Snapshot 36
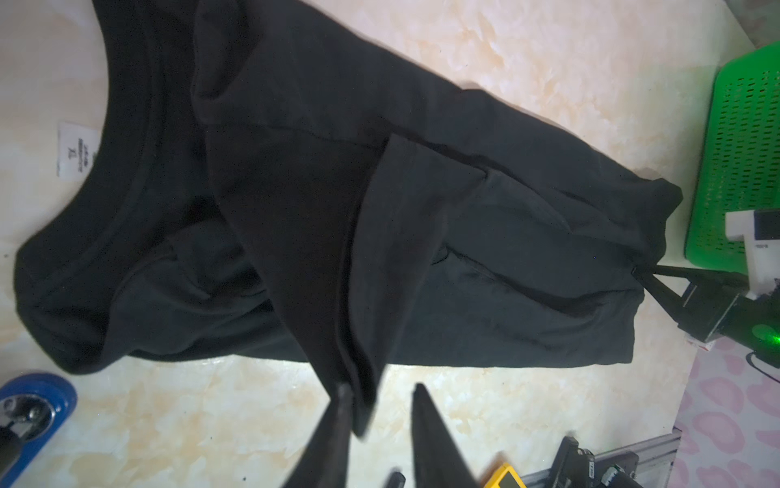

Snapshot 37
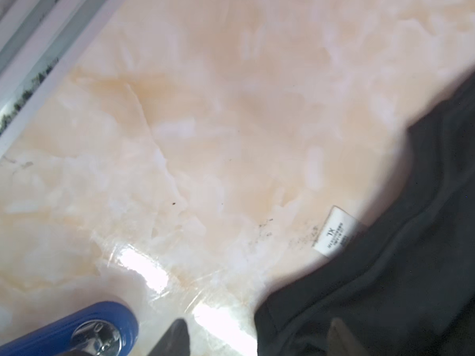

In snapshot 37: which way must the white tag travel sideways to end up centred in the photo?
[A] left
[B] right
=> [A]
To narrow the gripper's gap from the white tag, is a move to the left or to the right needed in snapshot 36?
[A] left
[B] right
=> [A]
